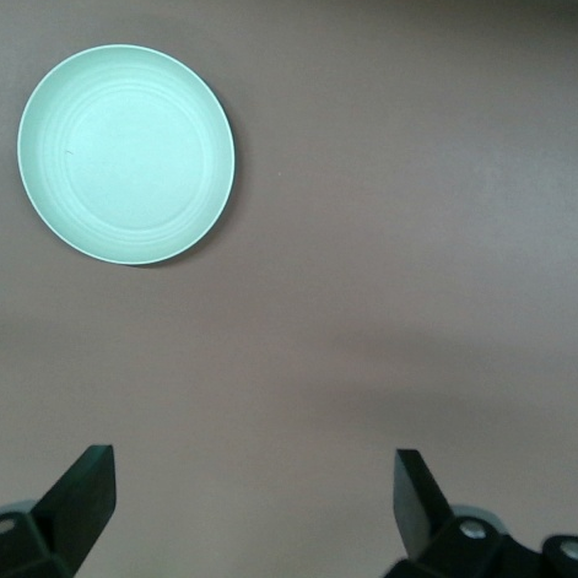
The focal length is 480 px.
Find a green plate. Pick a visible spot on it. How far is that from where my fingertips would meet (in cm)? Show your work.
Where the fingertips would meet: pixel (259, 458), depth ≈ 16.4 cm
Green plate: pixel (128, 151), depth ≈ 52.3 cm
Ahead = object depth − fingertip depth = 52.3 − 16.4 = 35.9 cm
Right of the fingertips ≈ -16.8 cm
Down from the fingertips ≈ -20.8 cm
Total distance = √(ahead² + right² + down²) = √(35.9² + (-16.8)² + (-20.8)²) = 44.8 cm
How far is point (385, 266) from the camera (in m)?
0.562
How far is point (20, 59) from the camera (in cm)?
50.6
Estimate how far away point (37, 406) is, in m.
0.568
